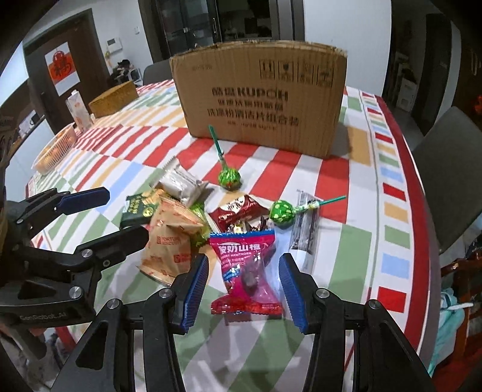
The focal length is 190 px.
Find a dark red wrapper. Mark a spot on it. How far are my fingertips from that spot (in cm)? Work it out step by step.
Where the fingertips would meet: pixel (245, 258), depth ≈ 12.9 cm
Dark red wrapper: pixel (246, 208), depth ≈ 18.1 cm
Ahead = object depth - fingertip depth = 18.1 - 12.9 = 5.2 cm
Right of the fingertips ≈ 0.2 cm
Down from the fingertips ≈ -3.5 cm
Straight-line distance = √(ahead² + right² + down²) = √(5.2² + 0.2² + (-3.5)²) = 6.3 cm
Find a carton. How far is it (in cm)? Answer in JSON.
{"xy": [276, 94], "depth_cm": 18.4}
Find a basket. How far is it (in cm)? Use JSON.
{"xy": [111, 101], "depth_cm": 50.6}
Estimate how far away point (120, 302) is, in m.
0.063
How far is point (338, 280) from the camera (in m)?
0.145
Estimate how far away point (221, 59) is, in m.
0.167
